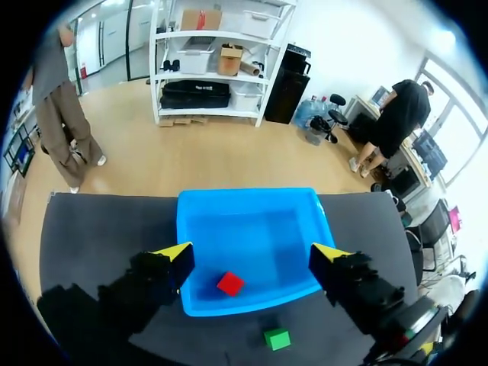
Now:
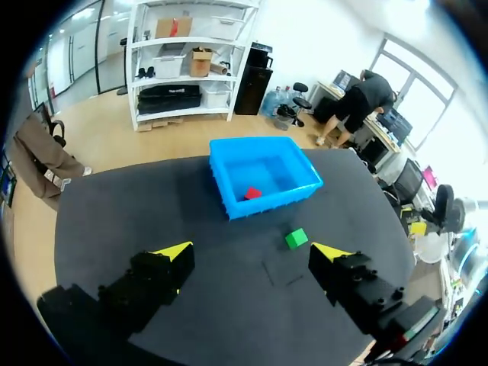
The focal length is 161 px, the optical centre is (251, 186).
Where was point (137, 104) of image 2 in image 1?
[160, 97]
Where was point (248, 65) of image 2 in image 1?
[282, 68]
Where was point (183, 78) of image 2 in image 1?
[210, 76]
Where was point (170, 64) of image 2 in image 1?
[196, 59]
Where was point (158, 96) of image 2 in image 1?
[183, 91]
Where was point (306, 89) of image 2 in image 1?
[343, 102]
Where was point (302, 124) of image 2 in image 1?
[335, 140]
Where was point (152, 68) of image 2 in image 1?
[177, 61]
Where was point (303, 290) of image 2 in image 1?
out of view
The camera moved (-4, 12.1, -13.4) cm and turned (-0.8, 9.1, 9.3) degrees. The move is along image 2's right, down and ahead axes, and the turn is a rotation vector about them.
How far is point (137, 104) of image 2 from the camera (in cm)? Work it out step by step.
Same point in image 1: (160, 97)
Lens distortion: too large to triangulate
Depth ≈ 119.3 cm
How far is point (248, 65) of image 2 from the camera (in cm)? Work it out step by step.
Same point in image 1: (282, 68)
Lens distortion: too large to triangulate
Depth ≈ 141.3 cm
